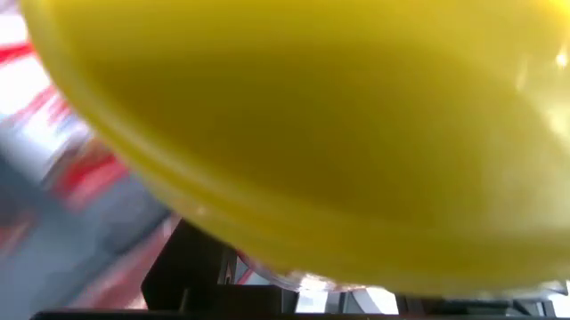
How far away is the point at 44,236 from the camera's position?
0.228 m

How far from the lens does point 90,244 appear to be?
0.771ft

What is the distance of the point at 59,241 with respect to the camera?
22.9 centimetres

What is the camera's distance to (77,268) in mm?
223

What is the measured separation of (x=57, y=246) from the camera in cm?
22.6

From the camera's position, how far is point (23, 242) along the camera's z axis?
0.726 ft

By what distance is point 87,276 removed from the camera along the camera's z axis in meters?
0.222

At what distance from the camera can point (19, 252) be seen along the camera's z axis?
0.713ft

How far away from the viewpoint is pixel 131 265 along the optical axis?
0.238 m
